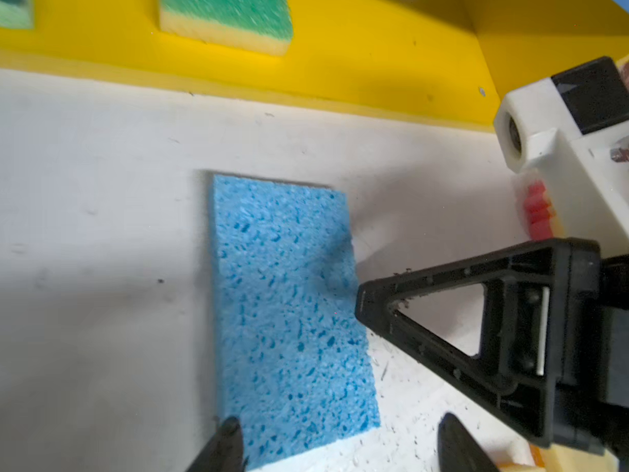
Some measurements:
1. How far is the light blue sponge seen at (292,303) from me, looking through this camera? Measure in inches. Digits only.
6.7
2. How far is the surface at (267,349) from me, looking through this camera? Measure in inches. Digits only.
6.3
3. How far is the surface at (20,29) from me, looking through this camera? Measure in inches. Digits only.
5.9
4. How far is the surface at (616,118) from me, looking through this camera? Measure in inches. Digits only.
5.4
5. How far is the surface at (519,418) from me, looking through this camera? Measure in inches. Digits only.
4.6
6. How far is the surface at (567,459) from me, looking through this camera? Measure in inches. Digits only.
8.9
